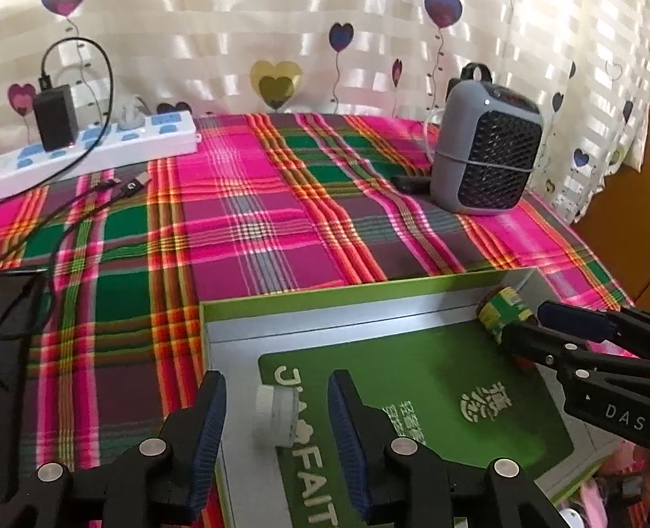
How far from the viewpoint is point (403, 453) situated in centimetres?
7.3

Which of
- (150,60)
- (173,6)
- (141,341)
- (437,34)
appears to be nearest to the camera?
(141,341)

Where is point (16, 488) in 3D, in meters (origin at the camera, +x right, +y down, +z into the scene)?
(-0.147, 0.109, 0.091)

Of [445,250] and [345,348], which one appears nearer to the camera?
[345,348]

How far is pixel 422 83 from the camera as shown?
509mm

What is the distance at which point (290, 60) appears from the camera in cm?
40.6

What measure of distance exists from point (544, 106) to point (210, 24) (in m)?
0.645

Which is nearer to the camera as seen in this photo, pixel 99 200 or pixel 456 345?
pixel 456 345

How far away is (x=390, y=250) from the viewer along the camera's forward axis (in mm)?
270

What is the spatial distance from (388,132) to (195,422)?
468 mm

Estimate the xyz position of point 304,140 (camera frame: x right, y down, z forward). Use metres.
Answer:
(-0.021, -0.148, 0.398)

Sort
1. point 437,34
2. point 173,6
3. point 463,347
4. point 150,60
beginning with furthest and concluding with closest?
point 437,34
point 150,60
point 173,6
point 463,347

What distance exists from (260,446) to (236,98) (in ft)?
1.384

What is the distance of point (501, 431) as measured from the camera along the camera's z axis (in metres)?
0.171

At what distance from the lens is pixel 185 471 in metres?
0.064

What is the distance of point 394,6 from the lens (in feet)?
1.295

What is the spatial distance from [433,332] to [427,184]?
18.5 cm

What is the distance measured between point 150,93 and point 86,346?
34.3 cm

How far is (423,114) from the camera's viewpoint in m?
0.553

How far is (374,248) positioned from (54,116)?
337 millimetres

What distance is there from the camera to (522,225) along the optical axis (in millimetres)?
355

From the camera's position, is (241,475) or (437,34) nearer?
(241,475)

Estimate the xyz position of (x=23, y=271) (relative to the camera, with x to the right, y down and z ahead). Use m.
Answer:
(-0.195, 0.001, 0.165)
